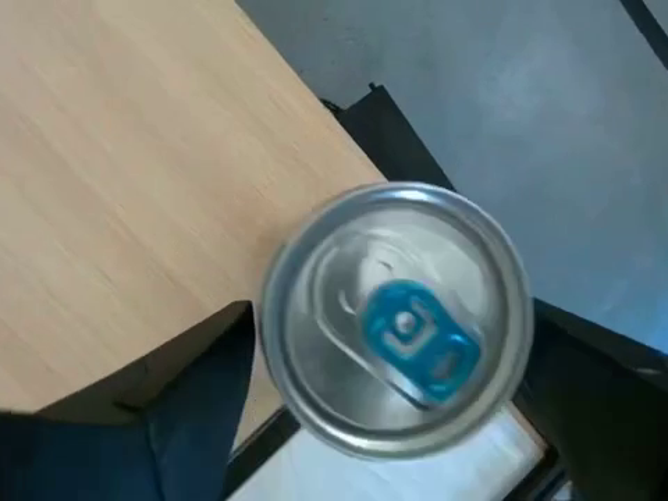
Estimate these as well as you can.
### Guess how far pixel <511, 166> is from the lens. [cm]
120.5 cm.

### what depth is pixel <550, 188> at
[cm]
122.3 cm.

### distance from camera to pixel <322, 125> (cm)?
20.7 cm.

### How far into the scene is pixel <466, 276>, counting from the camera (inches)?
3.9 in.

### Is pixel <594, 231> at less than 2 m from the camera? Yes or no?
Yes.

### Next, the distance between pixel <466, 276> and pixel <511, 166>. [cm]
121.7 cm.

